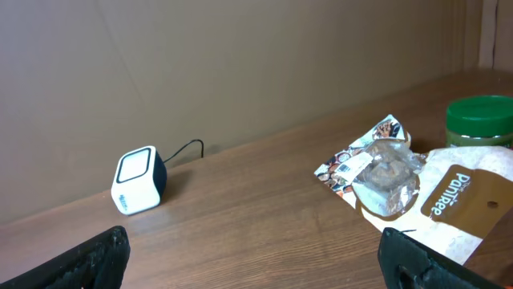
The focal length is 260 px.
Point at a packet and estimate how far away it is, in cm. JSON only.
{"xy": [437, 193], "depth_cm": 28.1}
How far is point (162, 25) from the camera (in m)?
0.544
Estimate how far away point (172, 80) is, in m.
0.593
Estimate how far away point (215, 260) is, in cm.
34.3
